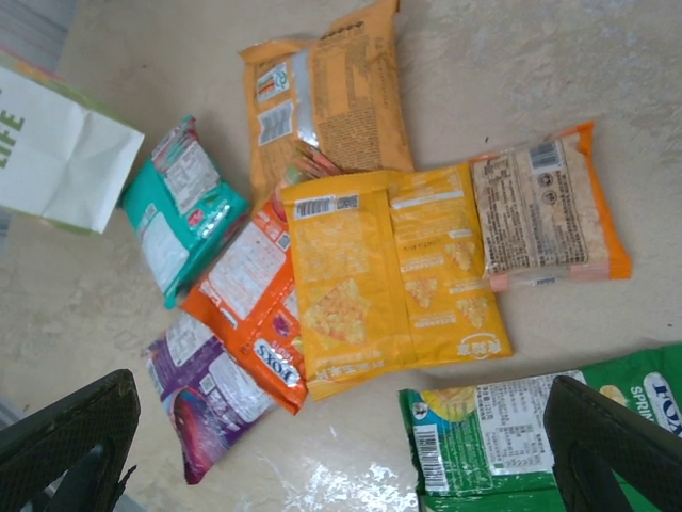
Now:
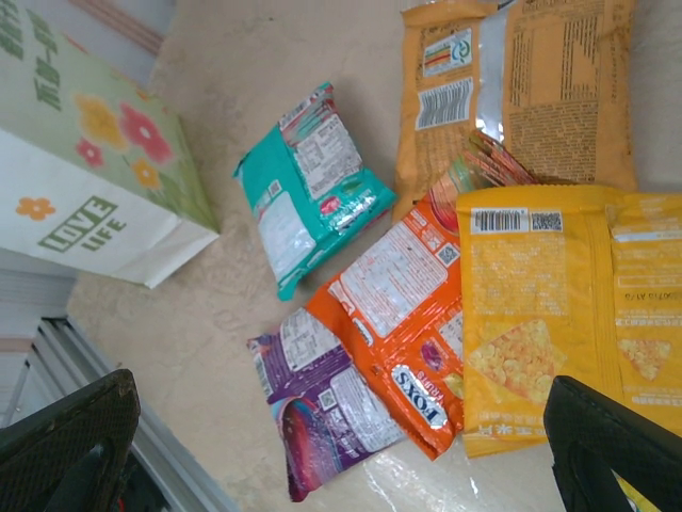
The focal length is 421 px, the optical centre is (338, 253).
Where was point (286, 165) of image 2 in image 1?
[158, 189]
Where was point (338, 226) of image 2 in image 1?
[205, 235]
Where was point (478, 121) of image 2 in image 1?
[299, 132]
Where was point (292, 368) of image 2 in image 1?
[177, 364]
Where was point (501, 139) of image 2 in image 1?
[316, 144]
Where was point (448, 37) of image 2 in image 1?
[271, 70]
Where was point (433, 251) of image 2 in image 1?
[274, 240]
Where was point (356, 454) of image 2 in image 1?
[237, 427]
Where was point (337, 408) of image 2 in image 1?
[216, 389]
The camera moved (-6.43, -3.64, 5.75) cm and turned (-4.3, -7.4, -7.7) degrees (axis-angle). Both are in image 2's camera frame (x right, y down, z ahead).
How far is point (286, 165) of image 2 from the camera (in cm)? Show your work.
In image 1: (158, 189)
Lens distortion: small
Corrected for the turn = (158, 189) rotated by (4.3, 7.4, 7.7) degrees = (229, 140)
Disparity in x = 229 - 286 = -57 px
Pixels from centre = 229 - 338 = -109 px
Depth = (focal length × move right - pixels from centre × move ahead) / disparity = (421 × (-6.43) - (-109) × 5.75) / (-57) = (-2707.03 - (-626.75)) / (-57) = -2080.28 / (-57) = 36.5 cm
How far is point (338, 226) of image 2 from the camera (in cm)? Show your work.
In image 1: (205, 235)
Lens distortion: small
Corrected for the turn = (205, 235) rotated by (4.3, 7.4, 7.7) degrees = (267, 191)
Disparity in x = 267 - 338 = -71 px
Pixels from centre = 267 - 338 = -71 px
Depth = (focal length × move right - pixels from centre × move ahead) / disparity = (421 × (-6.43) - (-71) × 5.75) / (-71) = (-2707.03 - (-408.25)) / (-71) = -2298.78 / (-71) = 32.4 cm
